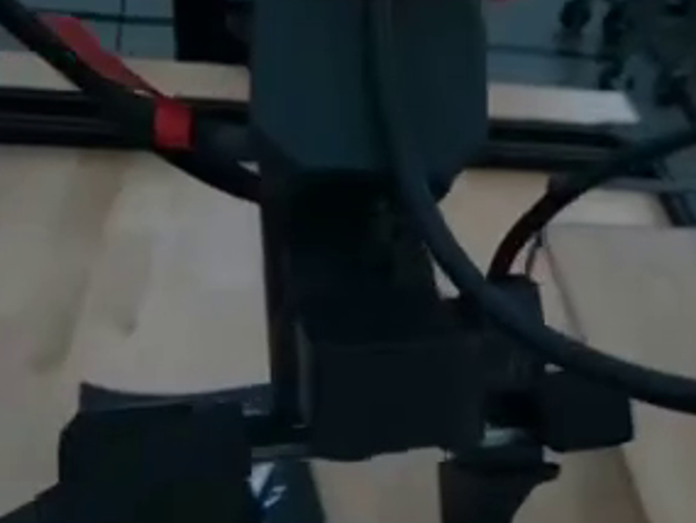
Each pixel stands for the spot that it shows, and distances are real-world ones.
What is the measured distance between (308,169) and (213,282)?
18.13 inches

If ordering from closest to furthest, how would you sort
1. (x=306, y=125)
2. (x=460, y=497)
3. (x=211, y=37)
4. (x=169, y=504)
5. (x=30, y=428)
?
(x=169, y=504) < (x=306, y=125) < (x=460, y=497) < (x=30, y=428) < (x=211, y=37)

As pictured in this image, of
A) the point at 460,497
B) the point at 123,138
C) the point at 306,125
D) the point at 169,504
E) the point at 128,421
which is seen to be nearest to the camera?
the point at 169,504

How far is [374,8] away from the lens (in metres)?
0.200

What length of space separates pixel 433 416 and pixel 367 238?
6.2cm

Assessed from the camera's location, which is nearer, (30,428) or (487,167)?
(30,428)

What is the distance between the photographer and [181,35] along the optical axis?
3.857 feet

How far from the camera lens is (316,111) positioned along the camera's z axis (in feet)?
0.647

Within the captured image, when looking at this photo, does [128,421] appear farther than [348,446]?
Yes

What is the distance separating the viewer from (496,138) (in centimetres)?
82.5

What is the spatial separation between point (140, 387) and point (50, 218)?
21.4cm

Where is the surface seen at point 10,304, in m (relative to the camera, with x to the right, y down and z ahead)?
(-0.249, 0.032, 0.612)

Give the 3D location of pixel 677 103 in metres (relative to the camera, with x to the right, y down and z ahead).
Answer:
(1.110, -0.530, 2.619)

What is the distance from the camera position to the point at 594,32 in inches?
119.28

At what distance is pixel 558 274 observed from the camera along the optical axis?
448 mm

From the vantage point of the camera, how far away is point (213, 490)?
0.305 feet

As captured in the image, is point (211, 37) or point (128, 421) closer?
point (128, 421)

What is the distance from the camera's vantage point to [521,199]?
2.506 ft

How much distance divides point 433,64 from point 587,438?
13.7 cm

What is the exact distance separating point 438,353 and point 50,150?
65.0cm

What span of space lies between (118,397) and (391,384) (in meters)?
0.336

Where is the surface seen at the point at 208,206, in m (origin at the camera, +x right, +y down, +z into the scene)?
(-0.121, -0.048, 0.722)

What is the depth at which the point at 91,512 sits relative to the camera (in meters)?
0.074
